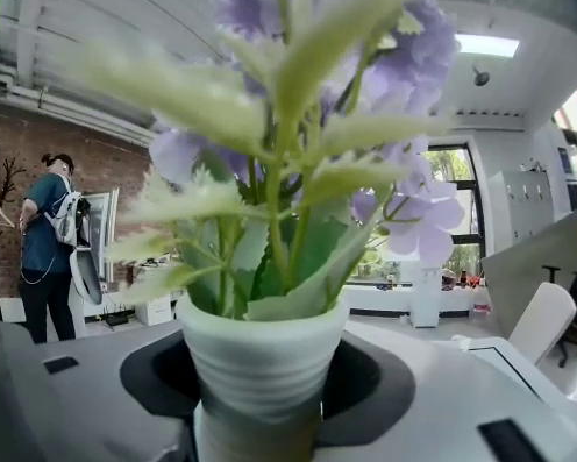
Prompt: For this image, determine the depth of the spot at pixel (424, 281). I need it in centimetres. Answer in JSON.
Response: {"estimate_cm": 181}

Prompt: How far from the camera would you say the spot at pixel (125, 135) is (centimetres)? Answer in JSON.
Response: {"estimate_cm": 163}

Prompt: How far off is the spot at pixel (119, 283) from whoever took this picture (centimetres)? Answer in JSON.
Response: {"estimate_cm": 166}

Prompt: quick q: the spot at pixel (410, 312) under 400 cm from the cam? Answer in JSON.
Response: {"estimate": true}

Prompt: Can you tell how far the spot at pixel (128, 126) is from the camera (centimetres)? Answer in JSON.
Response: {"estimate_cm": 153}

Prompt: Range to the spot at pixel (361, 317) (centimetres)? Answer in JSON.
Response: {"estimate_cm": 231}

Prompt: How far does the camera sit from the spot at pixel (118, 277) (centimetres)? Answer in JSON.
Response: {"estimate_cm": 166}

